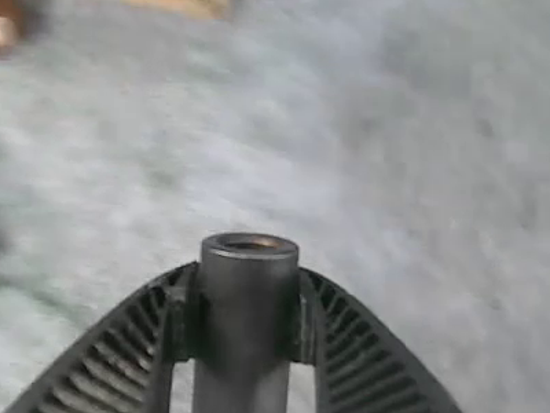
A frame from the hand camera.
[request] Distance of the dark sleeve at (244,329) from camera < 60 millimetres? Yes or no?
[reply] No
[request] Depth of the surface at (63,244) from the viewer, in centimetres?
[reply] Roughly 19.8 centimetres
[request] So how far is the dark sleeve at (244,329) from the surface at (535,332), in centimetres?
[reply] Roughly 12.0 centimetres
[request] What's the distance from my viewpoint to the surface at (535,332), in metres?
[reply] Roughly 0.196 metres
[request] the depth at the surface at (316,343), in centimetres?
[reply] Roughly 10.9 centimetres
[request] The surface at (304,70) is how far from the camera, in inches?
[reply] Roughly 7.5 inches
